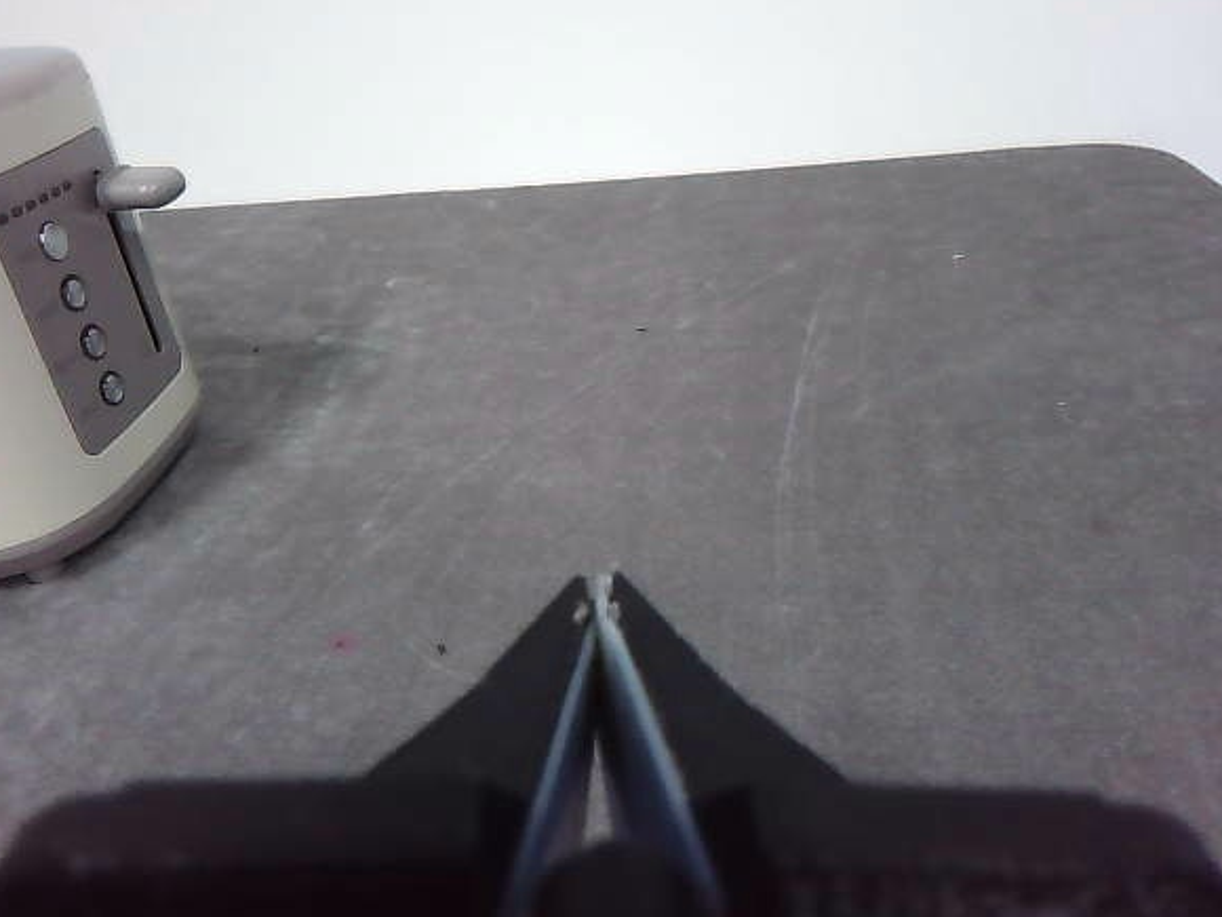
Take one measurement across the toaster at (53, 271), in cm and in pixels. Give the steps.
Physical size ≈ 20.1 cm
Opposite edges: (53, 49), (53, 570)
Size in pixels = 570 - 49 = 521 px
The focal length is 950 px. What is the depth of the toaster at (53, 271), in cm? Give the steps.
Distance from the camera = focal length * physical size / size in pixels = 950 * 20.1 / 521 = 36.7 cm
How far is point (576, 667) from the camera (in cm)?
10.1
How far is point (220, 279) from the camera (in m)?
0.649
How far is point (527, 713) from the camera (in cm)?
9.0
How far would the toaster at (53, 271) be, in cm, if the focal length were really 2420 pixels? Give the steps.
Distance from the camera = focal length * physical size / size in pixels = 2420 * 20.1 / 521 = 93.4 cm
